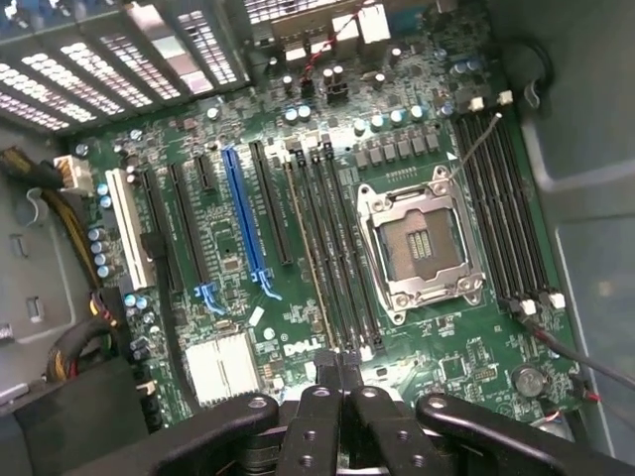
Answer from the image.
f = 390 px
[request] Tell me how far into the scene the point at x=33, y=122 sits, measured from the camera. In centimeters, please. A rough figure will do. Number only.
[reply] 26
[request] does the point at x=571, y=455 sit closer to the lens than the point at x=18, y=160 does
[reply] yes
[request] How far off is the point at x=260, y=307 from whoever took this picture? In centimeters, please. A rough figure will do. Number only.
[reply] 28
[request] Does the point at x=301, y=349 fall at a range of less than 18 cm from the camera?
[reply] no
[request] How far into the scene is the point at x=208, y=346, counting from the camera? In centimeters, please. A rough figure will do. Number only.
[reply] 28
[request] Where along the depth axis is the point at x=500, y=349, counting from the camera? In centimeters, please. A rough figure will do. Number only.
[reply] 28
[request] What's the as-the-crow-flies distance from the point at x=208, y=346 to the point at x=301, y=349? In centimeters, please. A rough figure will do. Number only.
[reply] 7
